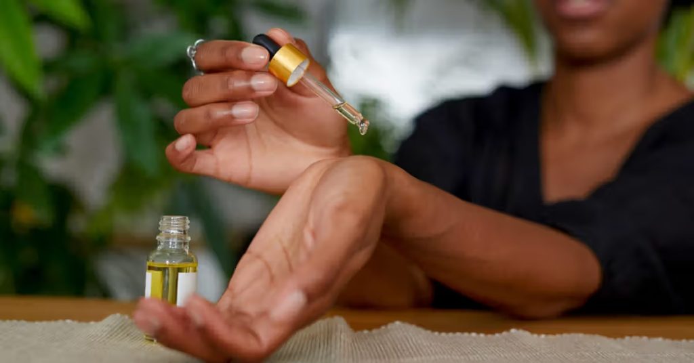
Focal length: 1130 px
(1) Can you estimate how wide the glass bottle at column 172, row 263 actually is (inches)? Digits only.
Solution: 1.1
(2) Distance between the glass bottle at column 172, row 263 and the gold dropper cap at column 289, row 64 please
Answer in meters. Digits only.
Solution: 0.130
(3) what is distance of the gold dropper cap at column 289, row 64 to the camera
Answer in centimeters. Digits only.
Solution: 62.5
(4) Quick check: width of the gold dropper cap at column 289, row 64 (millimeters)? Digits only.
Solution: 20
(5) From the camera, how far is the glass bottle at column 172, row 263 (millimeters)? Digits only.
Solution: 637
